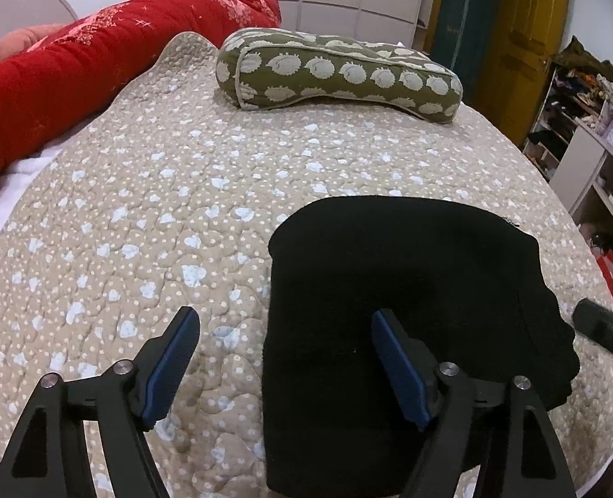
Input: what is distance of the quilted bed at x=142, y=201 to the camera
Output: 20.7 centimeters
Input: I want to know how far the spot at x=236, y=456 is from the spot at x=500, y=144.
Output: 61.8 centimeters
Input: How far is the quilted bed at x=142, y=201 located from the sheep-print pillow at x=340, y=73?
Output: 30.8 centimeters
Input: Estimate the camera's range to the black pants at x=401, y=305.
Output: 12.6 centimeters
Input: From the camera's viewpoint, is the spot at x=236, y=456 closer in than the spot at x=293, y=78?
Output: yep
